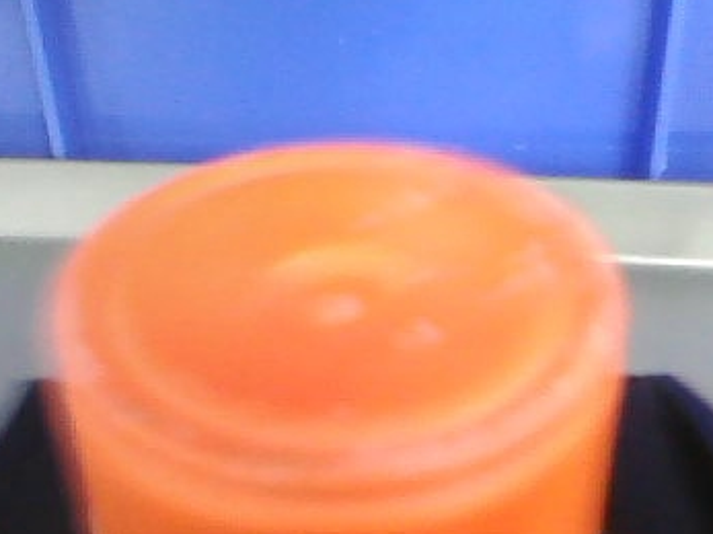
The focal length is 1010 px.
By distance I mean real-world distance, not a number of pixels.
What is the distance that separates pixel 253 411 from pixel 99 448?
11mm

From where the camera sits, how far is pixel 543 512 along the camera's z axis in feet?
0.25

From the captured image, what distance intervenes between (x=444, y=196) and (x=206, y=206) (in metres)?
0.02

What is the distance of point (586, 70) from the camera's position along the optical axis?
0.744ft

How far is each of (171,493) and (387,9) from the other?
0.556ft

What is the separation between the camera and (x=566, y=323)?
8.0 centimetres

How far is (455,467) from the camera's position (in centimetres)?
7.2

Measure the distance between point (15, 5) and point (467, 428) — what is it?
0.626ft

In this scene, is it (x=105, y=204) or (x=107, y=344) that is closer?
(x=107, y=344)

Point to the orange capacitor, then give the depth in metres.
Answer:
(340, 389), 0.075 metres

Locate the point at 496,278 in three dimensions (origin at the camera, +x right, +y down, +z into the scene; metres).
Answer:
(0.011, 0.001, 0.084)

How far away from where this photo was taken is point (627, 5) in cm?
21.6

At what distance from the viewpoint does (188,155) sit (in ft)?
0.81

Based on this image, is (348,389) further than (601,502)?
No

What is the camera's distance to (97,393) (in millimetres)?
74

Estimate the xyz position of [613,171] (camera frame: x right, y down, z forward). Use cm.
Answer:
(6.0, -2.2, 23.8)

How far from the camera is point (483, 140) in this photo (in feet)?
0.79

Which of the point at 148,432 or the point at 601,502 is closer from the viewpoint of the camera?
the point at 148,432
